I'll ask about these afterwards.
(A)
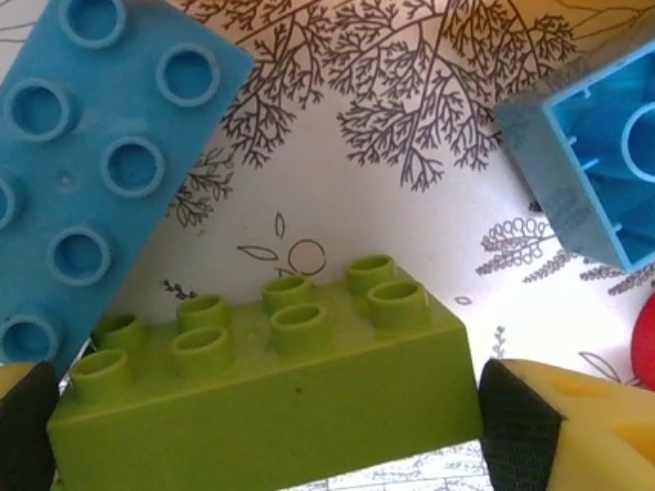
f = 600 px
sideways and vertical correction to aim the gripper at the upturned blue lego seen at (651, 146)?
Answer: For the TCP to aim directly at the upturned blue lego seen at (651, 146), the required in-plane correction is 2.6 in to the right and 1.2 in up.
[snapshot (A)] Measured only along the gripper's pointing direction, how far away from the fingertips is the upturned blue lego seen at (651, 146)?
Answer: The along-axis distance from the fingertips to the upturned blue lego seen at (651, 146) works out to 0.9 in.
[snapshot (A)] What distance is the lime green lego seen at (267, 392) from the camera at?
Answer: Looking through the camera, the lime green lego seen at (267, 392) is about 3.4 in away.
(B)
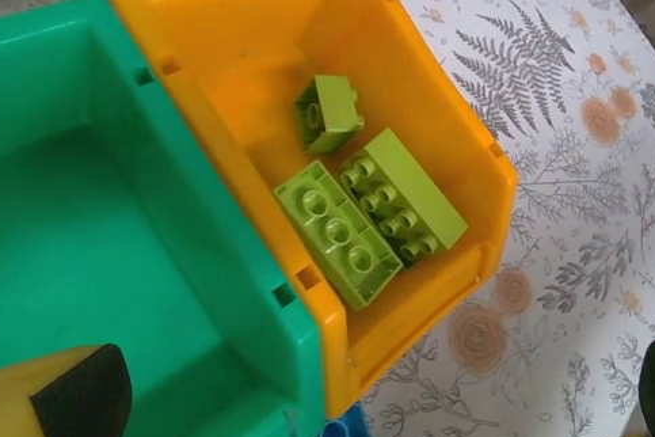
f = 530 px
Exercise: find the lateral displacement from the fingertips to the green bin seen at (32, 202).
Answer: The lateral move that lines the hand up with the green bin seen at (32, 202) is 5.7 in to the left.
